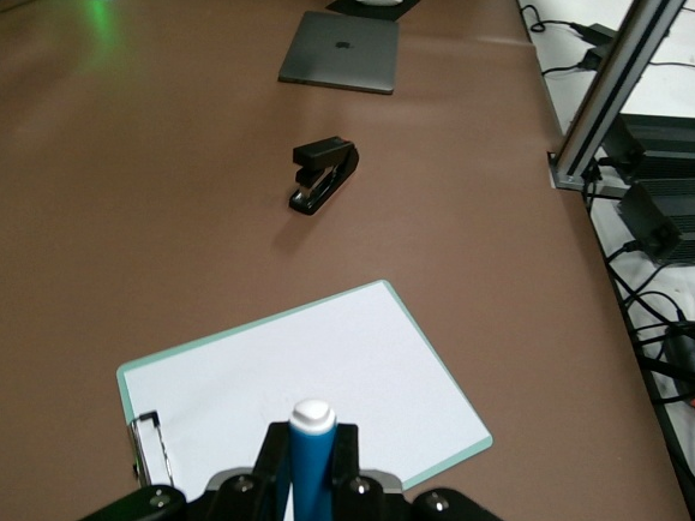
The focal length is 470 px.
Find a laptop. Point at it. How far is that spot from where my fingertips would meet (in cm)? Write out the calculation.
Where the fingertips would meet: pixel (315, 454), depth: about 16.4 cm
Laptop: pixel (345, 52), depth: about 91.5 cm
Ahead = object depth - fingertip depth = 91.5 - 16.4 = 75.1 cm
Right of the fingertips: about 0.8 cm
Down from the fingertips: about -52.1 cm
Total distance = sqrt(ahead^2 + right^2 + down^2) = sqrt(75.1^2 + 0.8^2 + (-52.1)^2) = 91.4 cm
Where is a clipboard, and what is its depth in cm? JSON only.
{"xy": [203, 397], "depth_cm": 44.7}
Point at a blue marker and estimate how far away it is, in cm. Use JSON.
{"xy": [312, 420], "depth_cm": 14.5}
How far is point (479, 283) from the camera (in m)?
0.57
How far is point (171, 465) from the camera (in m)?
0.40
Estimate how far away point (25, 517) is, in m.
0.37
